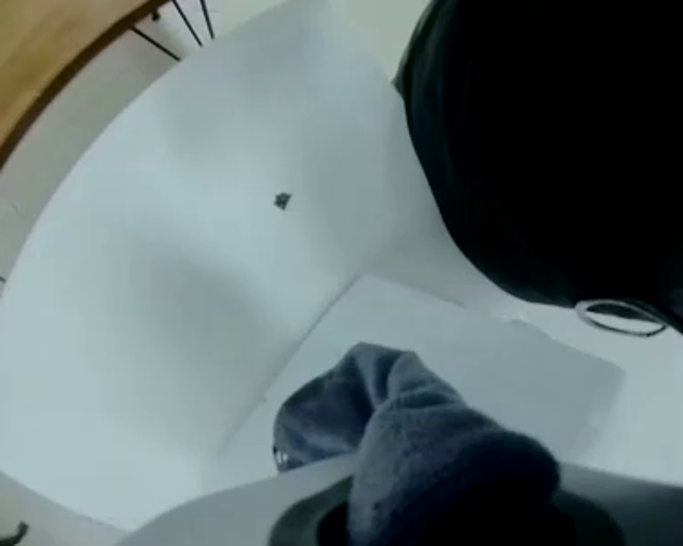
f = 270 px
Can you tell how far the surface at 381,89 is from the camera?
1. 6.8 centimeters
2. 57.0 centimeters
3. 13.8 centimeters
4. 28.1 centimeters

4

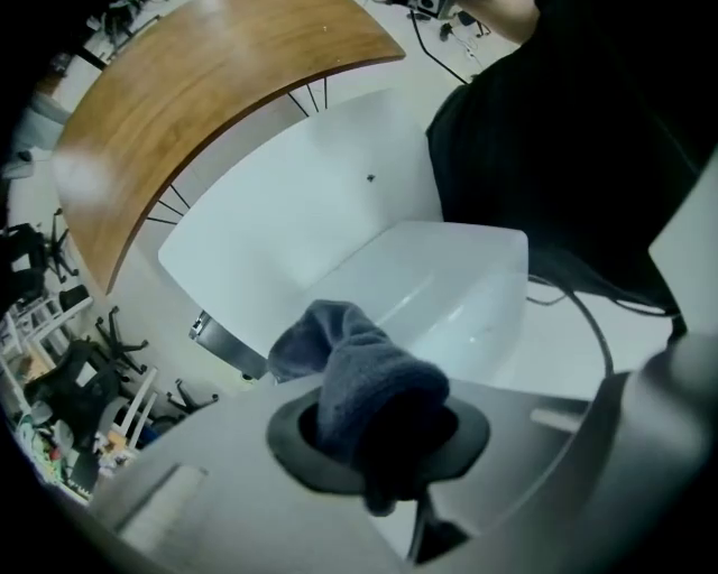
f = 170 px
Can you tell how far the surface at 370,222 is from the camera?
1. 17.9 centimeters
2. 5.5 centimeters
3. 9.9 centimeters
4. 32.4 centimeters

4

